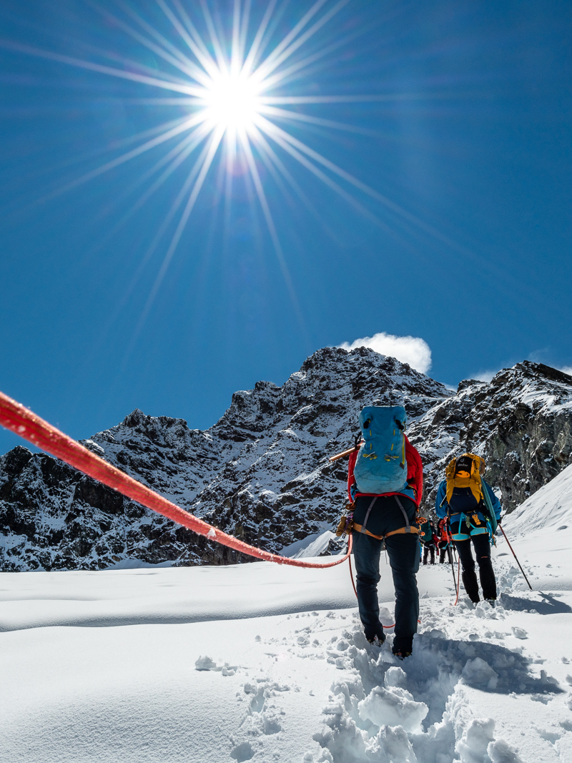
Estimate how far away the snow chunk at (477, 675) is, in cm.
277.5
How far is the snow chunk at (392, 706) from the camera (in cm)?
240.6
